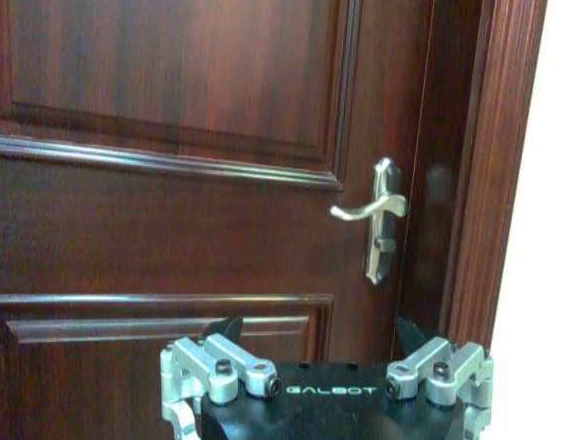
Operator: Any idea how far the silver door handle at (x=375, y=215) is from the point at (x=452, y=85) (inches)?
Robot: about 6.7 in
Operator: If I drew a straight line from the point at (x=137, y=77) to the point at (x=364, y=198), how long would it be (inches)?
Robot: about 12.9 in
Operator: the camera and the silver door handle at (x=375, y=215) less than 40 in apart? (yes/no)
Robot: yes
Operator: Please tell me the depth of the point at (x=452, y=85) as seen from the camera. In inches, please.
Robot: about 17.1 in
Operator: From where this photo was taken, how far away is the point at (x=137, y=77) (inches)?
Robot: about 15.4 in
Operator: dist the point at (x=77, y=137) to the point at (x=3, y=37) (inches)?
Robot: about 3.8 in
